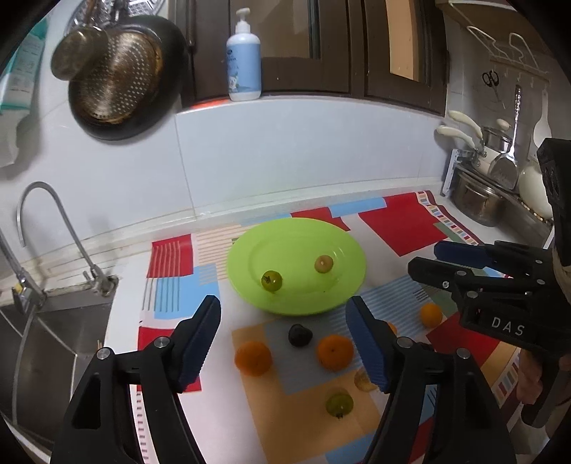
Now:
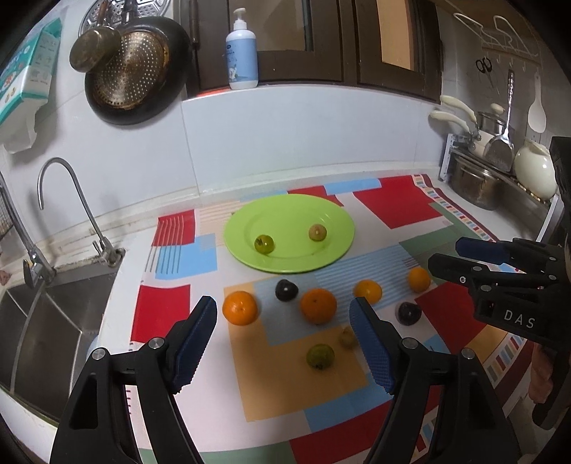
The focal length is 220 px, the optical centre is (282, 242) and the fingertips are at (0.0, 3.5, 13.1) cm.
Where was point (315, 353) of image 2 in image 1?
[334, 403]
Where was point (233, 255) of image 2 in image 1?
[238, 292]
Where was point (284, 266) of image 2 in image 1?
[295, 307]
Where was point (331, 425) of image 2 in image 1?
out of view
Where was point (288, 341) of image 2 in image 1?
[304, 389]
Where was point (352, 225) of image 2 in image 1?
[363, 256]
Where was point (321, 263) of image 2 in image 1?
[334, 303]
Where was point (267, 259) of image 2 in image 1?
[276, 298]
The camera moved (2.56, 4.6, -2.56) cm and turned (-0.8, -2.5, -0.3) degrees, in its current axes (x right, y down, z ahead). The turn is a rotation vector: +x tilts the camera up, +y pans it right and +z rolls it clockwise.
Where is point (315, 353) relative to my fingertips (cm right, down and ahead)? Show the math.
Match in image 1: (334, 403)
Lens distortion: too large to triangulate
Estimated depth: about 18.8 cm
Right of the camera: about 3.1 cm
Down from the camera: about 10.6 cm
Offset = (right, down, depth) - fingertips = (3.1, 10.6, 18.8) - (0.0, 3.5, 13.1) = (3.1, 7.1, 5.7) cm
If I closed now, would that point be between the fingertips? no
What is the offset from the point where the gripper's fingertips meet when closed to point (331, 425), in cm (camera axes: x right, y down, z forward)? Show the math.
Match in image 1: out of view, so can't triangulate
Estimated depth: about 14.5 cm
Right of the camera: about 4.4 cm
Down from the camera: about 16.8 cm
Offset = (right, down, depth) - fingertips = (4.4, 16.8, 14.5) - (0.0, 3.5, 13.1) = (4.4, 13.3, 1.4) cm
If I closed now, would that point be between the fingertips? no
